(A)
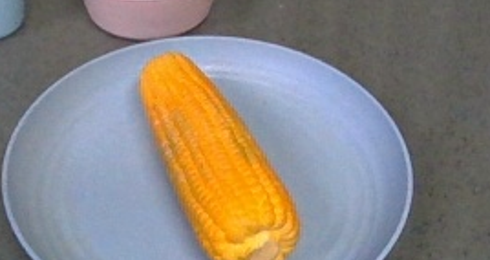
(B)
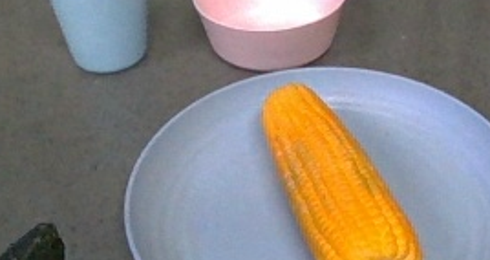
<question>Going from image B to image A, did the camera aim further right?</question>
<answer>Yes</answer>
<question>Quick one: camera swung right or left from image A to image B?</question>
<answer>Left</answer>
